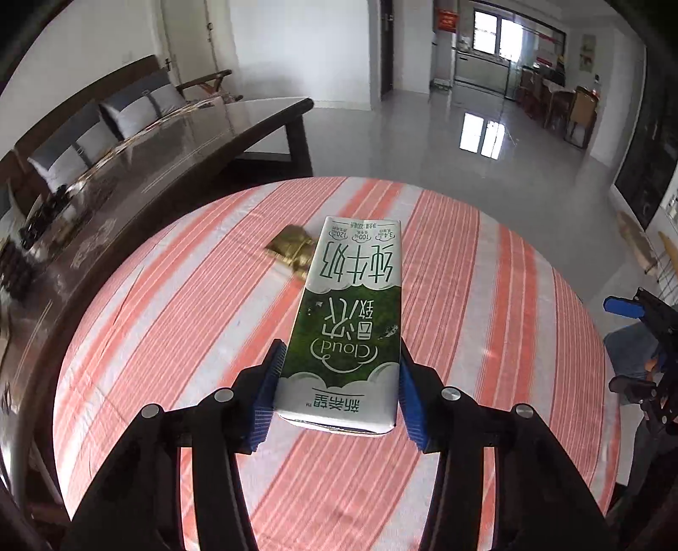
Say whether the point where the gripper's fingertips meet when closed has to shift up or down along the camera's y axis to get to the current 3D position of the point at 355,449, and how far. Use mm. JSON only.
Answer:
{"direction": "down", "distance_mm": 79}

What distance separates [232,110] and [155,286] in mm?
656

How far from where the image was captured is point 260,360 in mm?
198

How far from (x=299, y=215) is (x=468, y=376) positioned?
25.3 centimetres

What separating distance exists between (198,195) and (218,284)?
24.9 cm

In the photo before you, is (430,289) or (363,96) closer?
(430,289)

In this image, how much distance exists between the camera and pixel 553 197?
46.31 inches

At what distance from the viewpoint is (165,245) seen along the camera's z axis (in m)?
0.296

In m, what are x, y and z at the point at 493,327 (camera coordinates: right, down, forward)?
(0.140, 0.039, 0.201)

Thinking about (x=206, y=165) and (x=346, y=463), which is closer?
(x=346, y=463)

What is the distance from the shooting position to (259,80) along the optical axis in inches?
79.23

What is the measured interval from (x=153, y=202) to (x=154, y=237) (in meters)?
0.063

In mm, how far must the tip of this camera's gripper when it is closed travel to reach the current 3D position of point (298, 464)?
96

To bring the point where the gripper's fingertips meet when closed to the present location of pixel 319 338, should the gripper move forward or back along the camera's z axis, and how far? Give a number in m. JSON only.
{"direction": "back", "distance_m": 0.029}

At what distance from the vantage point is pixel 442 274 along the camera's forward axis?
24.1 cm

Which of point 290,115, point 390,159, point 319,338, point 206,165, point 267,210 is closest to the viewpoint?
point 319,338

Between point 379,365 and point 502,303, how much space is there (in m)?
0.188

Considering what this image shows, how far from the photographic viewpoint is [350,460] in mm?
148

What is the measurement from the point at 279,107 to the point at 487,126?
7.982 ft

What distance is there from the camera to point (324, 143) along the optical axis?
5.096ft

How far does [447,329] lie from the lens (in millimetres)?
205

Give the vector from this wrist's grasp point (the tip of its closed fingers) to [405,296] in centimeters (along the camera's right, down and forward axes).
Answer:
(6.1, -2.4, 9.8)

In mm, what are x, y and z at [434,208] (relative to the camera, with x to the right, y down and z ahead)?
(121, -96, 304)

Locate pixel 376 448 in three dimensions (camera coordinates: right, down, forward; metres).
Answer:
(0.026, 0.113, 0.152)

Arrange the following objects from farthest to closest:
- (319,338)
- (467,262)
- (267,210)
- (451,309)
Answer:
(267,210) > (467,262) > (451,309) > (319,338)

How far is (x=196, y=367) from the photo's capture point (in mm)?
194

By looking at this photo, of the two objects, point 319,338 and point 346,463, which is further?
point 346,463
